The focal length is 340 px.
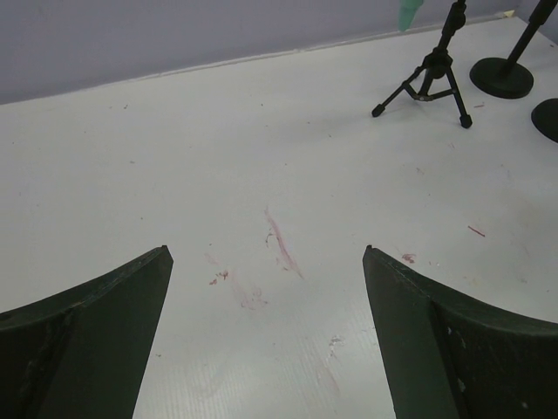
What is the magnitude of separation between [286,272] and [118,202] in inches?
9.94

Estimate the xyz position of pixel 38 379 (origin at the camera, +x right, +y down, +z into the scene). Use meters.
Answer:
(-0.049, 0.034, 0.069)

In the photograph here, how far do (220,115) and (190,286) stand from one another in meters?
0.30

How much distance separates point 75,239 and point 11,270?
2.98 inches

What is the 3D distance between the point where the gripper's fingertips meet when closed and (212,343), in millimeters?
257

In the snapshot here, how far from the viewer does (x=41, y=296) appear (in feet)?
1.28

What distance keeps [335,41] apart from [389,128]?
0.27 metres

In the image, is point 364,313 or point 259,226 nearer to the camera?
point 364,313

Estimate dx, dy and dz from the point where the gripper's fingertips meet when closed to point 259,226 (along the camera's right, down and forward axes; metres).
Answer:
(-0.023, -0.002, 0.301)

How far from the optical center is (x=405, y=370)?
0.10m

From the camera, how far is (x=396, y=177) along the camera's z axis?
19.74 inches

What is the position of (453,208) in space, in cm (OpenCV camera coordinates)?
(24.0, -0.7, 47.3)

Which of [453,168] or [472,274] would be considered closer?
[472,274]

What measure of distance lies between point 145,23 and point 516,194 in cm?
64.0

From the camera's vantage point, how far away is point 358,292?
1.315ft

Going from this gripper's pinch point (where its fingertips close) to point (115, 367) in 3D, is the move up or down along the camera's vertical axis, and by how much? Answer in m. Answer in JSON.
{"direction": "down", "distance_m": 0.027}

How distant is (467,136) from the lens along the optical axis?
0.55 m

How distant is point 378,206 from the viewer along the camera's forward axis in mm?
471

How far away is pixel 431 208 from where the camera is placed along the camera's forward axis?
0.47 meters

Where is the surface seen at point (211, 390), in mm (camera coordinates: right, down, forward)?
(-70, 178, 340)

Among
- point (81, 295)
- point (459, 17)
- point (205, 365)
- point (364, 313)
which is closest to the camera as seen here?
point (81, 295)

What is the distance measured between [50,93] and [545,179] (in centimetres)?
82.5

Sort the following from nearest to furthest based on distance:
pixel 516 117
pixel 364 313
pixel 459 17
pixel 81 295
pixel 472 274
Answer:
1. pixel 81 295
2. pixel 364 313
3. pixel 472 274
4. pixel 459 17
5. pixel 516 117

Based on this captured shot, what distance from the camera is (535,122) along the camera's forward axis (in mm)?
571

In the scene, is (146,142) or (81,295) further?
(146,142)

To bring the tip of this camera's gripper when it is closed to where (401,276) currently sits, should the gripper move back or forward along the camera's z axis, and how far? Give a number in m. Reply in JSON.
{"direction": "back", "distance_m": 0.042}

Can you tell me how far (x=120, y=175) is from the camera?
0.49 metres
